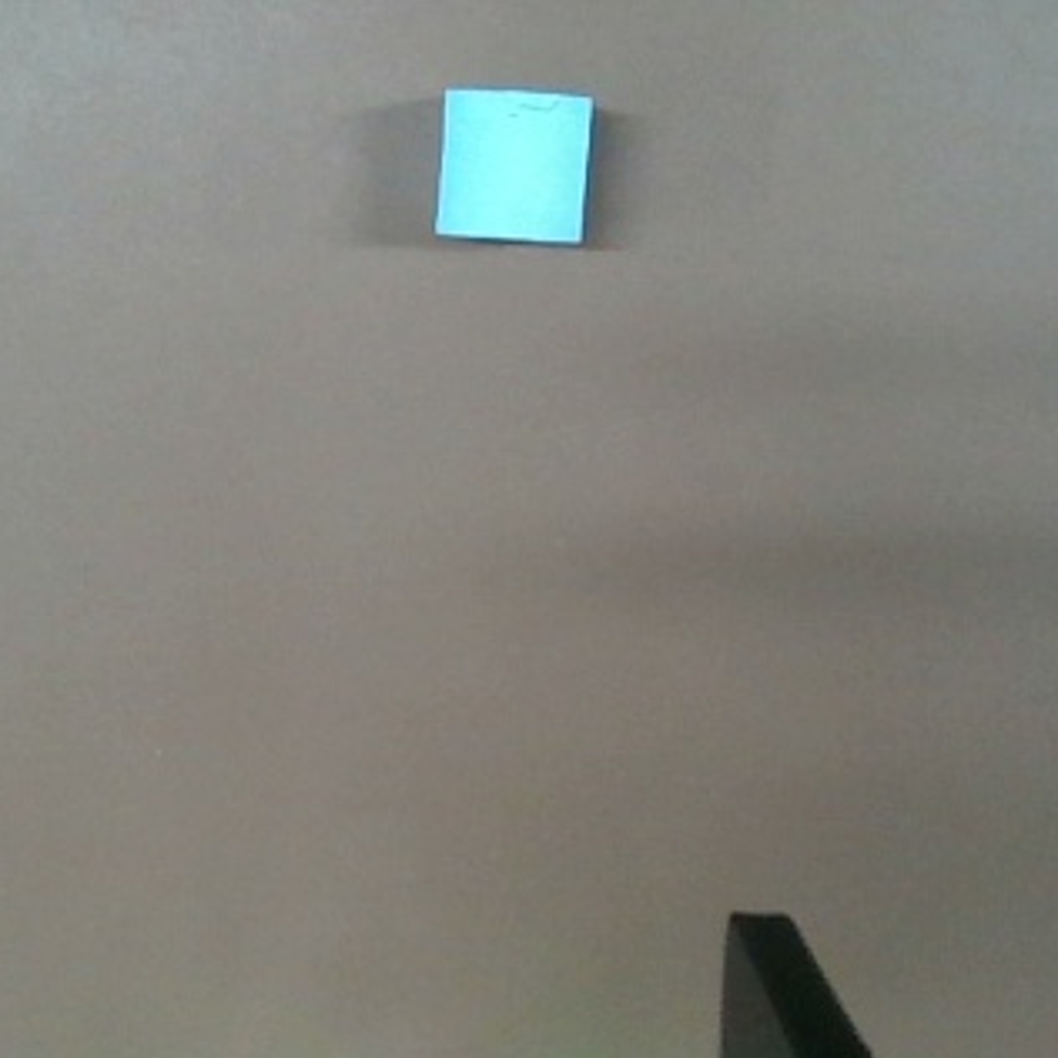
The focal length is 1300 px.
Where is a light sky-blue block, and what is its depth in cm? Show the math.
Position in the image: (517, 145)
Edge pixels: (509, 241), (520, 90)
Size in pixels = sqrt((520 - 509)**2 + (241 - 90)**2) = 151 px
Physical size ~ 6.2 cm
Depth = focal length * physical size / size in pixels = 1300 * 6.2 / 151 = 53.4 cm
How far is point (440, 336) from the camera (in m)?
0.621
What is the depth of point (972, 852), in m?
0.674
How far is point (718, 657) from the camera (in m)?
0.654
